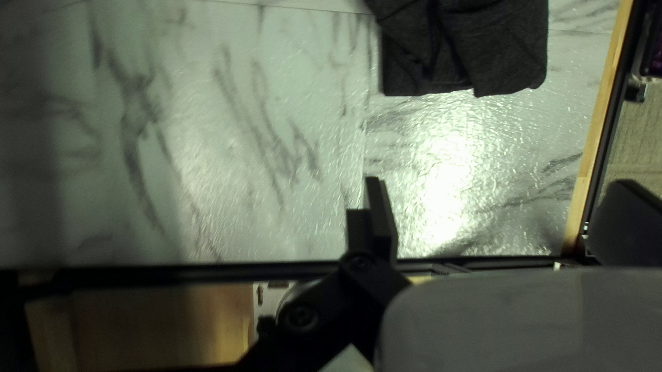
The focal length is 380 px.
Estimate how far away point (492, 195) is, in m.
0.520
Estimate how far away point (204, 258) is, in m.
0.486
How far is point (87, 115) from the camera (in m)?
0.419
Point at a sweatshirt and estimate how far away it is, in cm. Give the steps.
Position in the image: (497, 51)
Edges: (381, 48), (546, 48)
Span in the image = 546 - 381 = 165 px
Actual span ≈ 17.9 cm
Depth = focal length · actual span / span in the image = 380 · 17.9 / 165 = 41.2 cm
